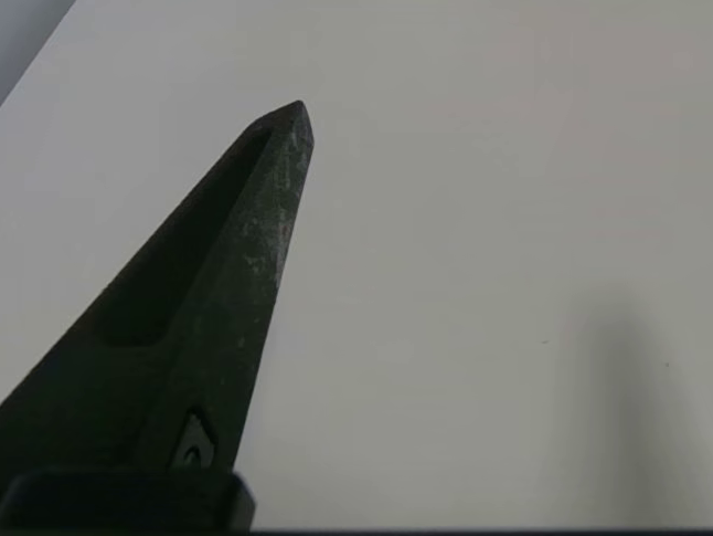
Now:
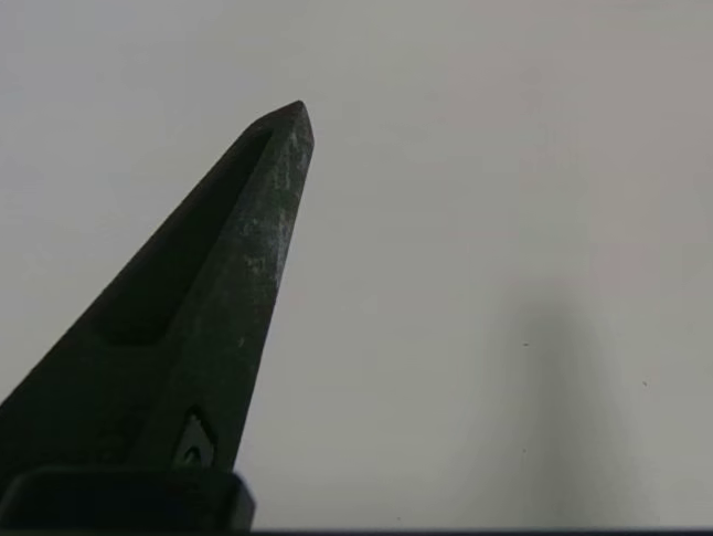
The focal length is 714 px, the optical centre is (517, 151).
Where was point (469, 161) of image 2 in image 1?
[475, 167]
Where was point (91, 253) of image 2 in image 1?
hidden
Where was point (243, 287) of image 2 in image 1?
on the gripper
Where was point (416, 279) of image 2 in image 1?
[434, 290]
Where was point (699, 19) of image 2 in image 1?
out of view
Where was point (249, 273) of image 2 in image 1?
on the gripper
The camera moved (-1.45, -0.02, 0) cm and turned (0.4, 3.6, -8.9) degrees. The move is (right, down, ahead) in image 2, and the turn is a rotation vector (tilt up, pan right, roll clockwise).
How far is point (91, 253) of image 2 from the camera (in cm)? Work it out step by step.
In image 1: hidden, so can't triangulate
Depth by eye ≈ 21.1 cm
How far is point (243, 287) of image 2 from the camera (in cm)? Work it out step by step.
In image 1: it moves with the camera, so can't triangulate
Depth by eye ≈ 8.9 cm
